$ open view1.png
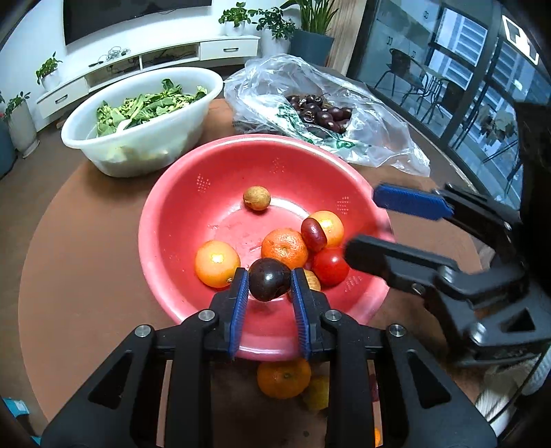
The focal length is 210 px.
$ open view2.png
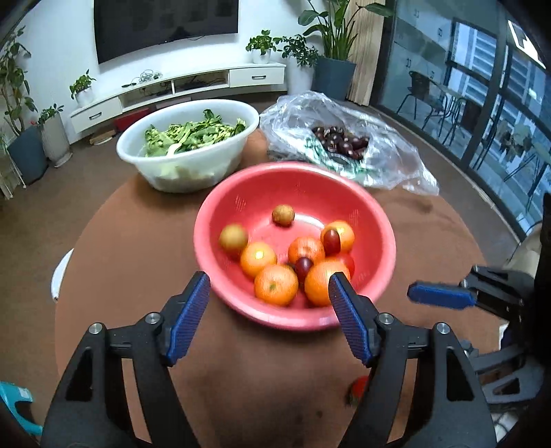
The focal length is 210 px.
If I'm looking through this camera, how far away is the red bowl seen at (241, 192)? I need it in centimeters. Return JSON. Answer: {"answer_cm": 25}
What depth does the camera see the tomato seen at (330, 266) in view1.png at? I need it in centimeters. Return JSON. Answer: {"answer_cm": 16}
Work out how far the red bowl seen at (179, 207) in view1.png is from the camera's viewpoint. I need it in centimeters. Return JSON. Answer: {"answer_cm": 17}
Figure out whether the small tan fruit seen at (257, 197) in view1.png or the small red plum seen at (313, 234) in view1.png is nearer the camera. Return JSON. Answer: {"answer": "small red plum"}
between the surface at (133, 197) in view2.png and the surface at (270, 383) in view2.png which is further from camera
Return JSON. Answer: {"answer": "surface at (133, 197) in view2.png"}
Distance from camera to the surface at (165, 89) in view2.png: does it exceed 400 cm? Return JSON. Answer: {"answer": false}
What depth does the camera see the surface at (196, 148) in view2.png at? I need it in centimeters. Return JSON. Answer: {"answer_cm": 30}
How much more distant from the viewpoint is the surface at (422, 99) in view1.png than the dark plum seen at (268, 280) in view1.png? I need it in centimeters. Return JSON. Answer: {"answer_cm": 168}
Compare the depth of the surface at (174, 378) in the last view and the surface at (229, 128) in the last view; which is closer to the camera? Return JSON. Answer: {"answer": "surface at (174, 378) in the last view"}
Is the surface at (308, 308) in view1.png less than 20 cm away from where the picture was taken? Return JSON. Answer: {"answer": true}
